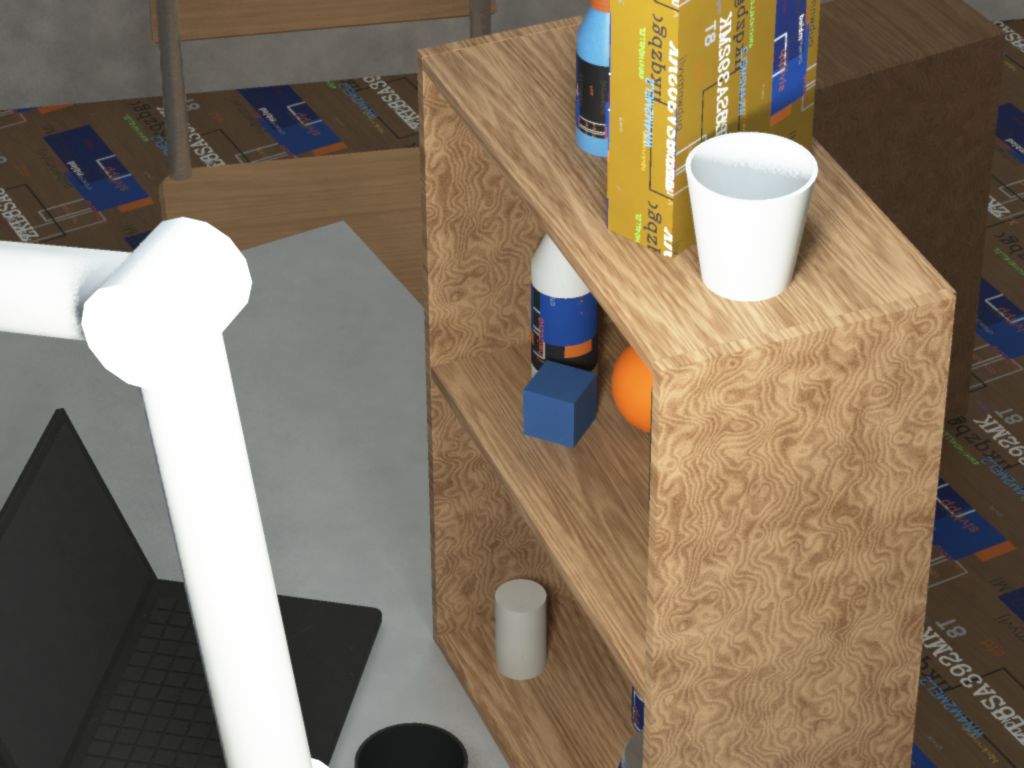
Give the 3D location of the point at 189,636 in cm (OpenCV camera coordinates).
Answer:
(-28.1, 22.0, 269.0)

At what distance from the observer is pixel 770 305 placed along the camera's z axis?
207.9cm

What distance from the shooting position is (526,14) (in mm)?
4918

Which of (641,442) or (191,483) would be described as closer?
(191,483)

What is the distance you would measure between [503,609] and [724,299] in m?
0.595

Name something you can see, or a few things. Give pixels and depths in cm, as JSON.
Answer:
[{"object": "cup", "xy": [749, 211], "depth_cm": 202.6}, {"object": "cylinder", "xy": [520, 629], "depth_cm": 261.1}]

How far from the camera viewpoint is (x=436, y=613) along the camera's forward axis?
267.6 cm

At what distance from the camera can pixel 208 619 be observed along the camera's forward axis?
2.097m

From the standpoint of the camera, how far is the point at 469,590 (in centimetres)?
267.4

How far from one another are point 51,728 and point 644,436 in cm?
55.1

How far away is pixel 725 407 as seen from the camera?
206.0 cm

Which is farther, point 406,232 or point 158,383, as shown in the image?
point 406,232

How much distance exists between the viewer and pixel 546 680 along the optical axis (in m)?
2.644

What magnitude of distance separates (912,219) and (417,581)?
4.517 feet

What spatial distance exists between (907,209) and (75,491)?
158.3 centimetres

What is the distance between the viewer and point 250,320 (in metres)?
3.096

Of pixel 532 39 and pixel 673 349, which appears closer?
pixel 673 349

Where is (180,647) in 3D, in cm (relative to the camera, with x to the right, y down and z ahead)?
(-28.7, 22.8, 268.0)
